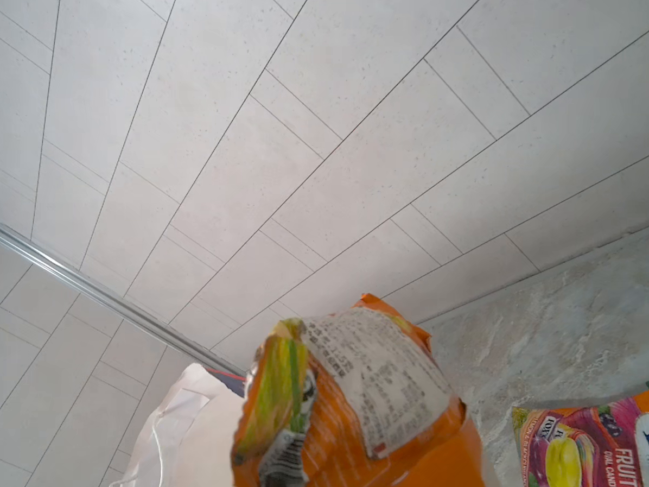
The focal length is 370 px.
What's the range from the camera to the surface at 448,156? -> Estimated at 50.4 centimetres.
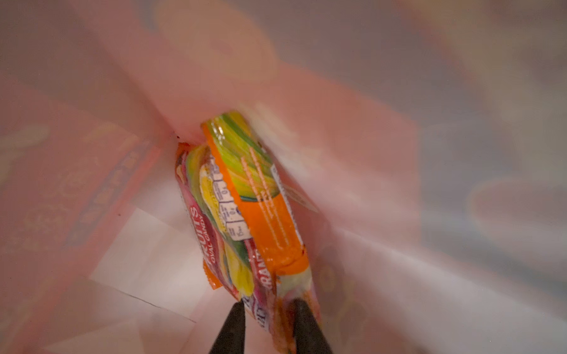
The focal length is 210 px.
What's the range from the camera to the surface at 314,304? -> Estimated at 9.1 centimetres.
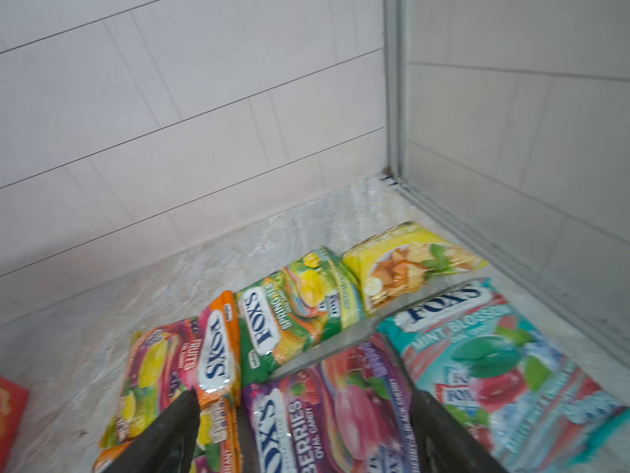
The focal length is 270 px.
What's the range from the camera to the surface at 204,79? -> Estimated at 41.1 centimetres.
